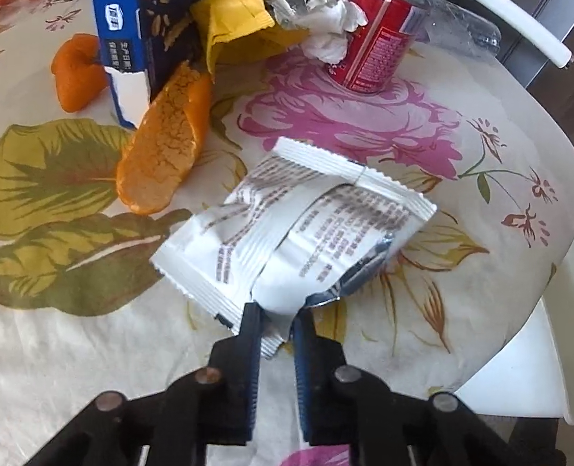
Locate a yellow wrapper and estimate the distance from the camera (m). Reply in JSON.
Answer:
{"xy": [238, 21], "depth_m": 0.122}

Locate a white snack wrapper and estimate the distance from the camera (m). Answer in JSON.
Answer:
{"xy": [296, 231], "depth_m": 0.115}

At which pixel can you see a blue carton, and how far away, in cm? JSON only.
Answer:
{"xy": [150, 41], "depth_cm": 11.6}

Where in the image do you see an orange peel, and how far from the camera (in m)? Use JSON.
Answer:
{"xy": [165, 151], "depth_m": 0.138}

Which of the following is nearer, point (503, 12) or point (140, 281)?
point (140, 281)

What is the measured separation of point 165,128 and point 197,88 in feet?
0.100

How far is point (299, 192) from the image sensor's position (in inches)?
4.93

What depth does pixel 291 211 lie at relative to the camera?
12.0 cm

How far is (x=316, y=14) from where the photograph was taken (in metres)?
0.154

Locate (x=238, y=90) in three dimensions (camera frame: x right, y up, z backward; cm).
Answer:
(-3.1, 9.1, -18.9)

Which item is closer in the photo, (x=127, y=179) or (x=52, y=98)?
(x=127, y=179)

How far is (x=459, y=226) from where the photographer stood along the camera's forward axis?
17.6 cm

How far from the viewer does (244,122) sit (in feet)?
0.583

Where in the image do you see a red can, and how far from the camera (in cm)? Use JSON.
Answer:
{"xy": [376, 41], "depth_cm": 16.6}

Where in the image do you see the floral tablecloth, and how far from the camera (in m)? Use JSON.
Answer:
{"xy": [30, 323], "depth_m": 0.103}

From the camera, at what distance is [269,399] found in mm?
115

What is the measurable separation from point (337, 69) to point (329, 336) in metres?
0.171

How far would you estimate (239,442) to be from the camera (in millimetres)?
65

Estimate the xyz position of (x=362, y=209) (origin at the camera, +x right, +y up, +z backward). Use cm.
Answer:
(2.8, 0.9, -11.6)

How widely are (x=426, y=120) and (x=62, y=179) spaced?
9.63 inches

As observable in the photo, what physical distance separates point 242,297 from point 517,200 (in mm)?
222

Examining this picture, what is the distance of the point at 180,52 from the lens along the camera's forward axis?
0.145 m

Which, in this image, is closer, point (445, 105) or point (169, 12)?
point (169, 12)
